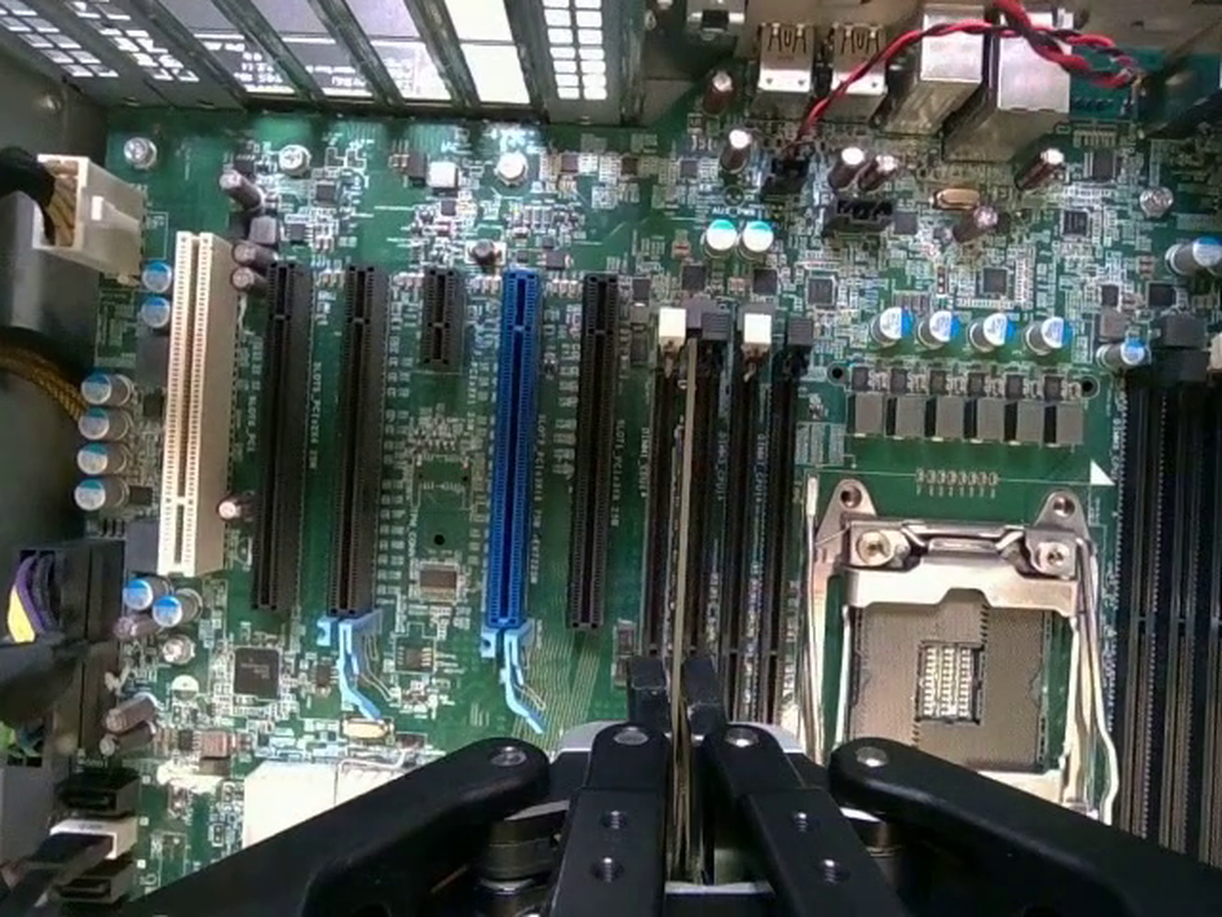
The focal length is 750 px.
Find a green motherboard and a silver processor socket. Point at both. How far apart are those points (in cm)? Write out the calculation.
Green motherboard: at (430, 554), depth ~ 19.8 cm
Silver processor socket: at (955, 648), depth ~ 19.3 cm
Offset across the image ~ 13.9 cm
Depth offset = 19.8 - 19.3 = 0.5 cm
Straight-line distance = sqrt(offset across the image**2 + depth offset**2) = sqrt(13.9**2 + 0.5**2) = 13.9 cm
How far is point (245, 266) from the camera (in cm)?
18.9
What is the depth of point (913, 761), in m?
0.102
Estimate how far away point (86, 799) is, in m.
0.191
